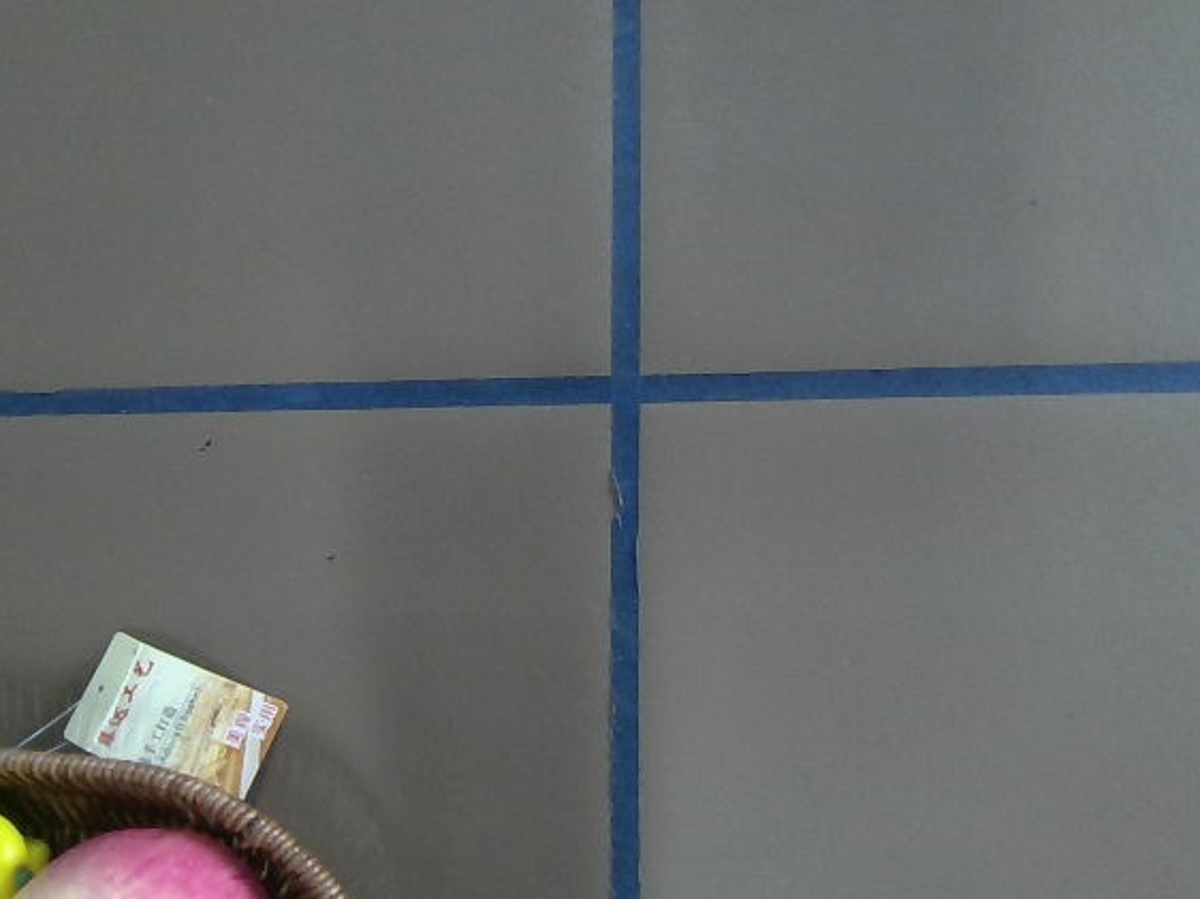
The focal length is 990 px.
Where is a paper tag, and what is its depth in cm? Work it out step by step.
Location: (154, 710)
Edges: (88, 685), (261, 758)
Size in the image = √((261 − 88)² + (758 − 685)²) = 188 px
Real size ≈ 7.1 cm
Depth = focal length × real size ÷ size in the image = 990 × 7.1 ÷ 188 = 37.4 cm
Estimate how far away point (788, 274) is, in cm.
34.6
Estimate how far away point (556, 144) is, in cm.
35.8
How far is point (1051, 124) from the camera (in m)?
0.336
